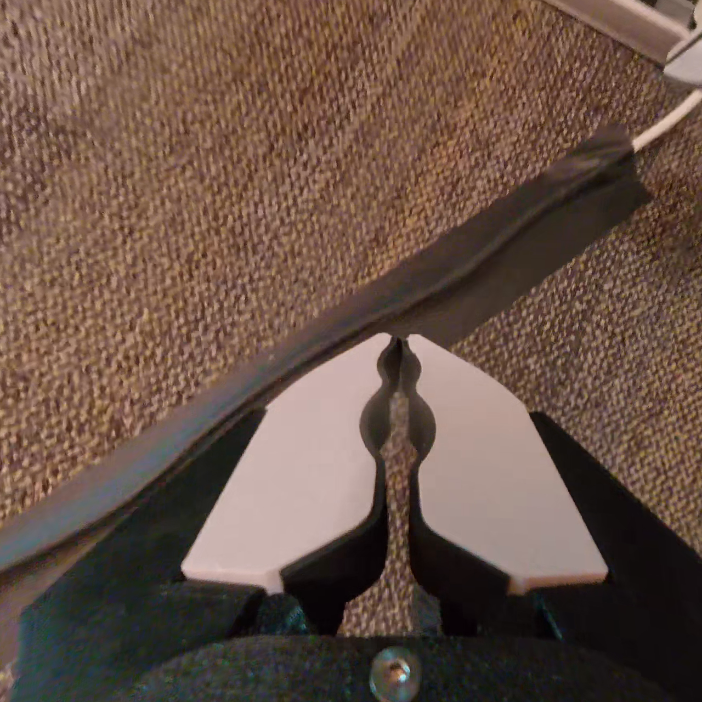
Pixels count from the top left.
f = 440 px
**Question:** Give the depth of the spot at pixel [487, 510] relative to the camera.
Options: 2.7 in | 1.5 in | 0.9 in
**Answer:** 2.7 in

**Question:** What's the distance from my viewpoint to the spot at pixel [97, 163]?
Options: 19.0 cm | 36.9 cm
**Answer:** 36.9 cm

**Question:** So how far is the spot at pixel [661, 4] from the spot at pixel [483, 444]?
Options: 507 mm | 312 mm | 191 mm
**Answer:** 507 mm

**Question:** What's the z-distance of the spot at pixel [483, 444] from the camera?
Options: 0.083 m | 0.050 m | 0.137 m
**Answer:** 0.083 m

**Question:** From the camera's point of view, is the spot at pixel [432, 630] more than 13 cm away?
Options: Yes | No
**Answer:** Yes

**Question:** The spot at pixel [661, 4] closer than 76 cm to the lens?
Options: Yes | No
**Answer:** Yes

